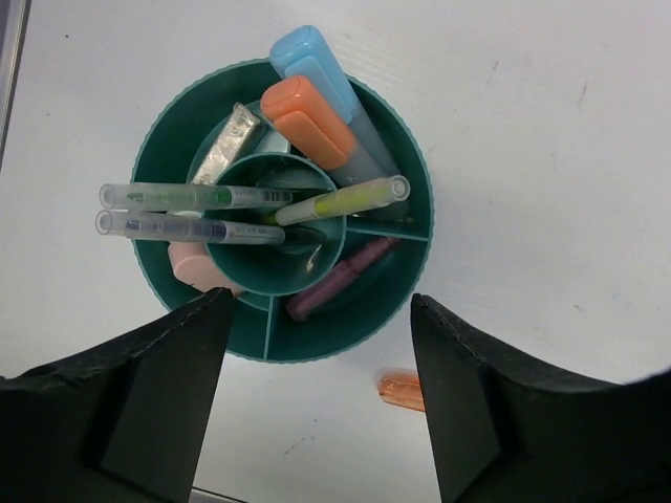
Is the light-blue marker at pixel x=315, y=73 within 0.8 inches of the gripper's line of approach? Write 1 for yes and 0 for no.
0

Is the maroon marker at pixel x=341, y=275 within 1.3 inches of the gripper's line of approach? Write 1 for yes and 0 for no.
0

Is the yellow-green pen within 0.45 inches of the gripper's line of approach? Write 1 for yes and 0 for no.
0

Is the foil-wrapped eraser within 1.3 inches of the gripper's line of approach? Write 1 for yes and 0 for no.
0

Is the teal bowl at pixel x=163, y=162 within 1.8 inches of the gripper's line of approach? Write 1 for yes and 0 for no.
0

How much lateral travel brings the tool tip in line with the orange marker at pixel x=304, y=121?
0.3 inches to the left

